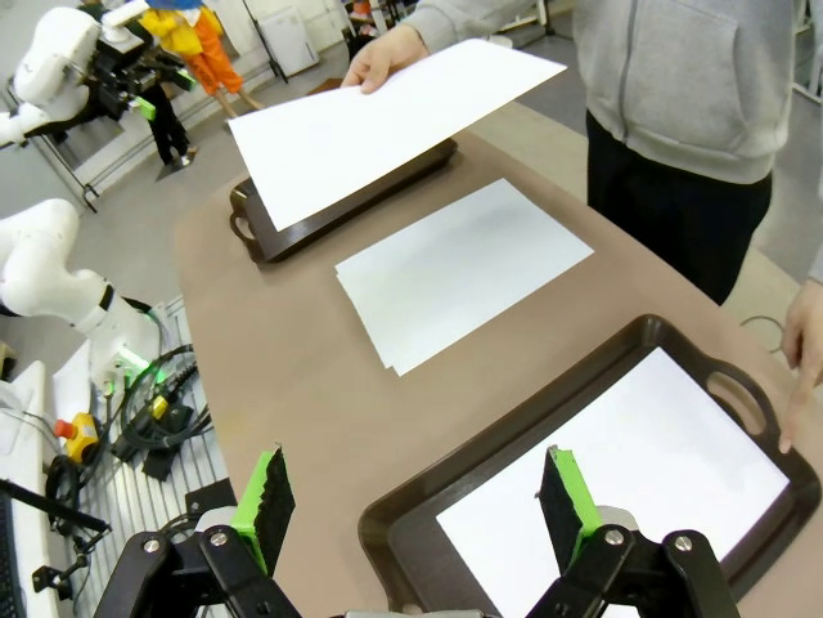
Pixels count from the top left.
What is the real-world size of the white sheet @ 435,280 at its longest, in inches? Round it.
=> Around 12 inches long.
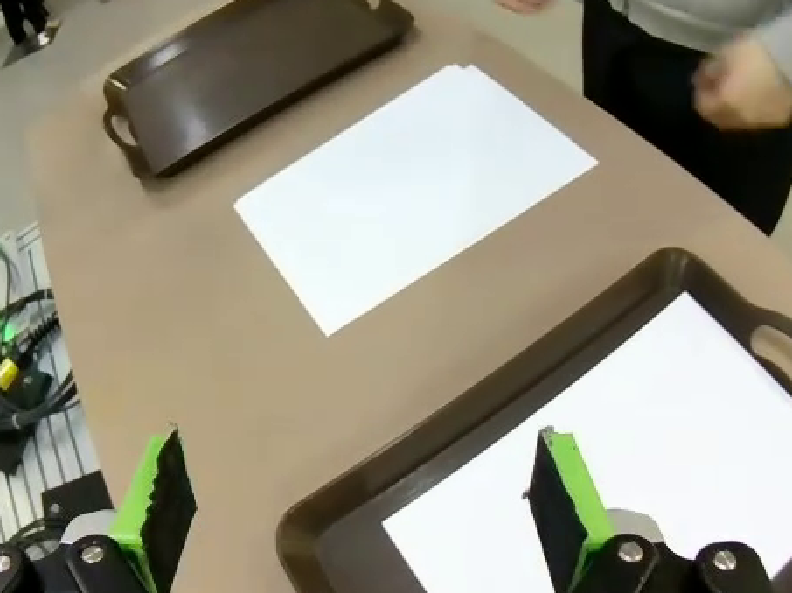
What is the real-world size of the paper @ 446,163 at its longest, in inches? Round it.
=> Around 12 inches long.
